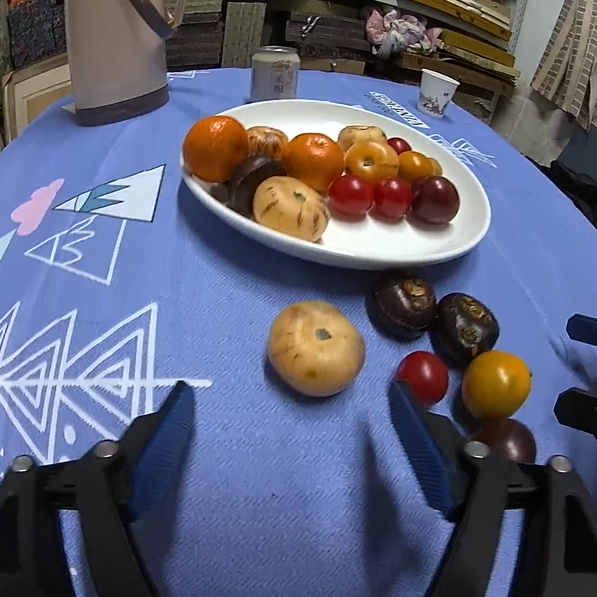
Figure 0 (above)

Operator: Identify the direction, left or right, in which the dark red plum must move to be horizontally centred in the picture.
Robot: left
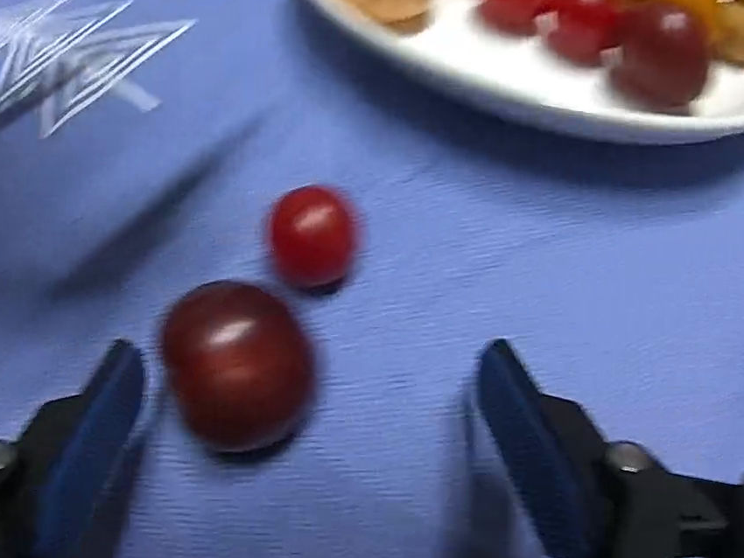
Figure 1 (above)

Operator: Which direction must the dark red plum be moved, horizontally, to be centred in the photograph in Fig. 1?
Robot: right
